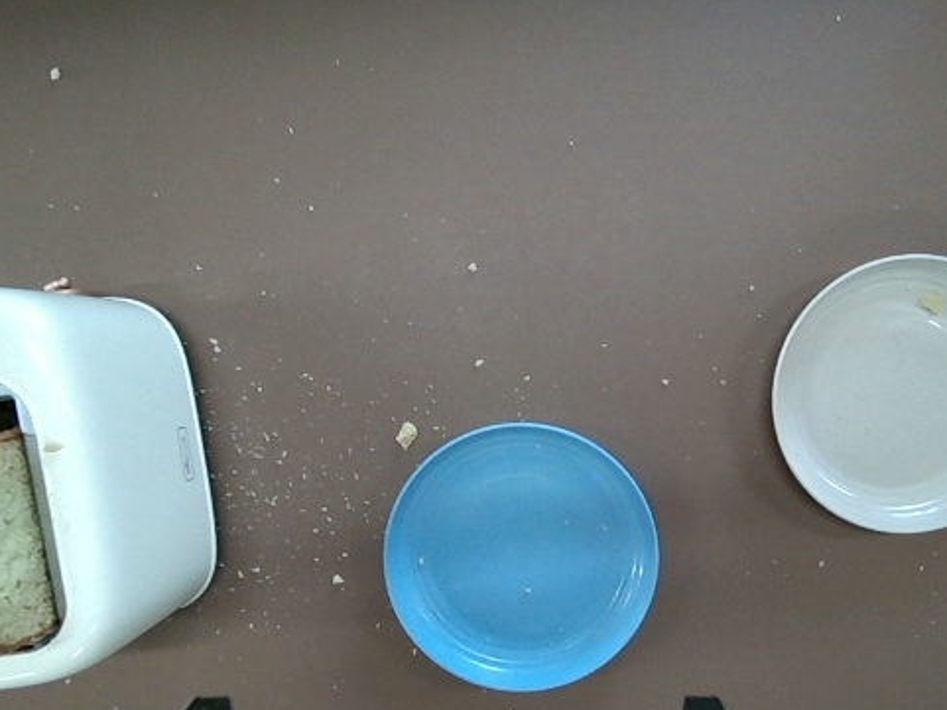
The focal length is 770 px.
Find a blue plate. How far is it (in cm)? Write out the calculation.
Position in the image: (522, 557)
Endpoints: (382, 557), (658, 557)
Size in pixels = 658 - 382 = 276 px
True size ≈ 19.8 cm
Distance from the camera = focal length × true size / size in pixels = 770 × 19.8 / 276 = 55.2 cm
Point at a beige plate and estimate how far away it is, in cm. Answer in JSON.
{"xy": [912, 394], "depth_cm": 54.6}
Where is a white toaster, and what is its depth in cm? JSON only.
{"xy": [109, 457], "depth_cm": 42.9}
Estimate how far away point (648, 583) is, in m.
0.55
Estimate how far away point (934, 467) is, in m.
0.55
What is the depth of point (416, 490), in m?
0.55
